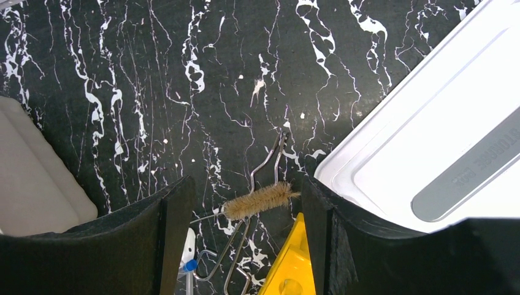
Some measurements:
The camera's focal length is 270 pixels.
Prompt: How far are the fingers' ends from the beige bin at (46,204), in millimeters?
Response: Roughly 322 millimeters.

